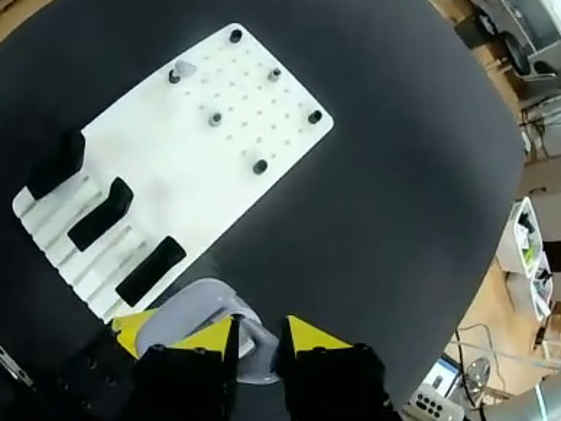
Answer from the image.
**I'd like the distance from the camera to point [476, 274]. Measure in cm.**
37.7 centimeters.

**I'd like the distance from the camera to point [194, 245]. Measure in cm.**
25.5 centimeters.

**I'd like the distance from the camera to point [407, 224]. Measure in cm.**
33.6 centimeters.

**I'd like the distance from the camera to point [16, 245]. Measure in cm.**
20.3 centimeters.

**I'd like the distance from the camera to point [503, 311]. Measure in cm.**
140.4 centimeters.

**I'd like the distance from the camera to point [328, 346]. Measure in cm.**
8.7 centimeters.

